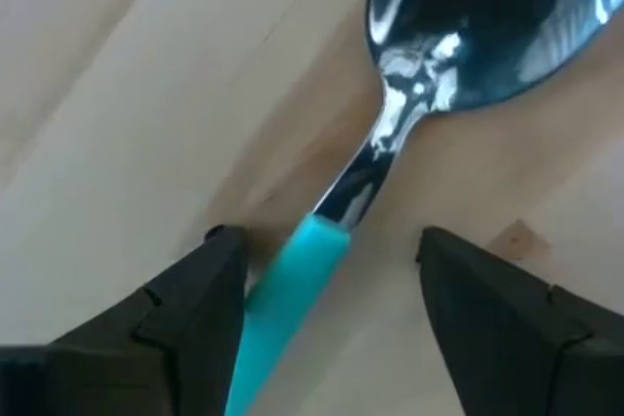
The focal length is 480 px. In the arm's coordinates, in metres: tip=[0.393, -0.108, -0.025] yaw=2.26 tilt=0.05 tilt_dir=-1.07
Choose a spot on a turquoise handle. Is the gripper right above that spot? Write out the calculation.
Turquoise handle: pixel (284, 294)
Going straight down, the gripper lands at: (347, 252)
Offset right in the image ~ -0.013 m
Offset up in the image ~ 0.000 m
Image right, in the arm's axes = (cos(yaw), sin(yaw)) = (cos(2.26), sin(2.26)) = (-0.636, 0.772)
Image up, in the arm's axes = (-sin(yaw), cos(yaw)) = (-0.772, -0.636)
Move = offset right * image right + offset up * image up = -0.013 * (-0.636, 0.772) + 0.000 * (-0.772, -0.636) = (0.008, -0.010) m
Target = tip + move = (0.393, -0.108) + (0.008, -0.010) = (0.401, -0.118) m
Distance to move = sqrt(0.008**2 + (-0.010)**2) = 0.013 m
Lined up (within 0.02 m)? 0.013 < 0.02, so yes
